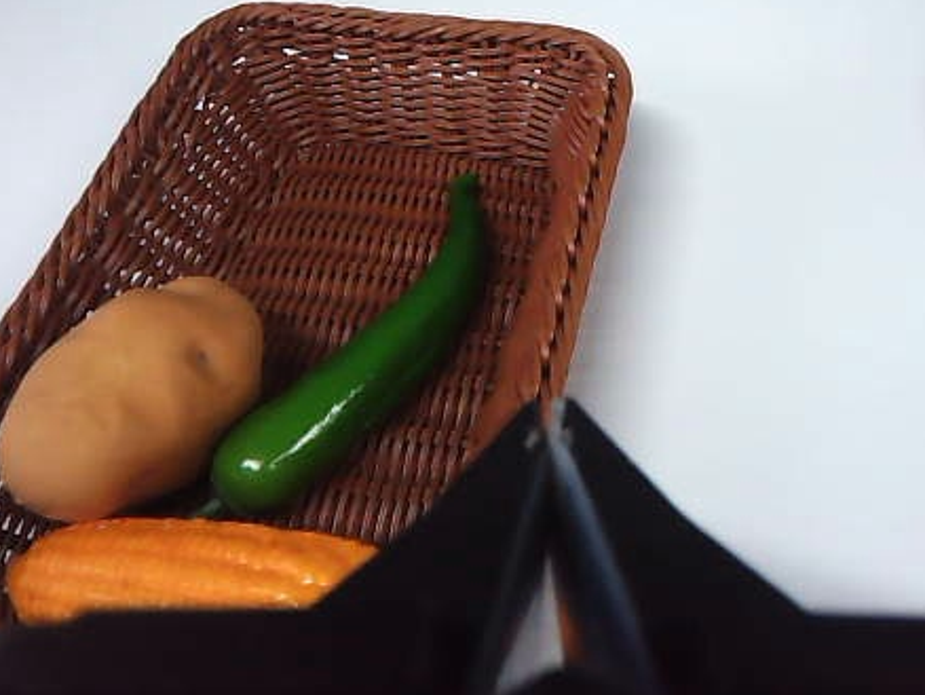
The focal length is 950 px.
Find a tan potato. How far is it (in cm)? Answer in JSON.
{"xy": [119, 415], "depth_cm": 29.1}
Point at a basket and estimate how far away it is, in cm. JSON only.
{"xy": [292, 148], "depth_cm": 43.9}
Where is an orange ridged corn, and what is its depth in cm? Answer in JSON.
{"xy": [127, 562], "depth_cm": 28.4}
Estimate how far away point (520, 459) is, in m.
0.11
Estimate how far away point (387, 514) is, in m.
0.33
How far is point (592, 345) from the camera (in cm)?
37.9
